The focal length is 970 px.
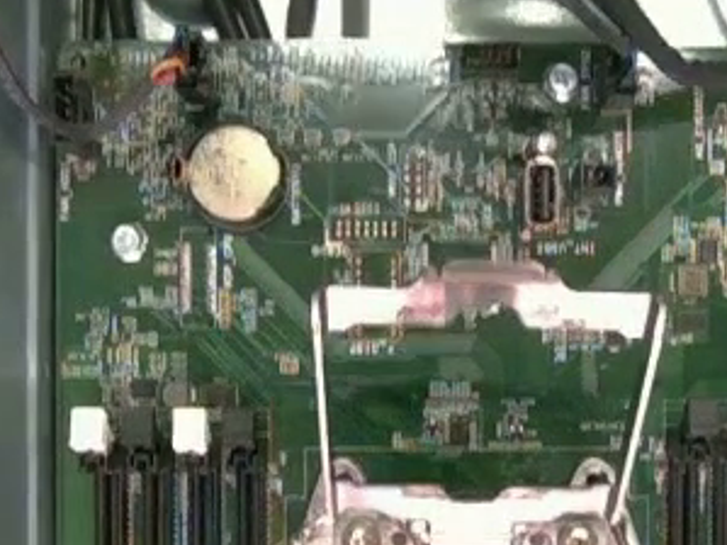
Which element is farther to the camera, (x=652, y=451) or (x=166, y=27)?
(x=166, y=27)

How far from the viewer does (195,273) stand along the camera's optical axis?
0.708 feet

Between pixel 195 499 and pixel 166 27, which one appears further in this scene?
pixel 166 27

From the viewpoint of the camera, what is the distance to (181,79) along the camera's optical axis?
0.20m

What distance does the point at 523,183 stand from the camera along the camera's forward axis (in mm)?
213

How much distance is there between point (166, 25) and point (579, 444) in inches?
5.39

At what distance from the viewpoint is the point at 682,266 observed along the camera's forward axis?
0.21 metres

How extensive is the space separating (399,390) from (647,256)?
0.06m

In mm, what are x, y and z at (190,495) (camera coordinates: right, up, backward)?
(-37, -48, -207)

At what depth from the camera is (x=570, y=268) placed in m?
0.21

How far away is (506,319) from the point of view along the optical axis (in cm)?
21.1

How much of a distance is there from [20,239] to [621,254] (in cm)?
12.8

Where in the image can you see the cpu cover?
[482,302]

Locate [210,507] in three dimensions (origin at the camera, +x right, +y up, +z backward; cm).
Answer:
(-3.3, -5.1, -20.7)

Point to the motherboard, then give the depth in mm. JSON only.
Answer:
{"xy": [397, 176], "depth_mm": 215}

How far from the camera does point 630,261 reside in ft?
0.69

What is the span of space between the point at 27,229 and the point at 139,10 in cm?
6.2

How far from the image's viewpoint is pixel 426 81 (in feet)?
0.71
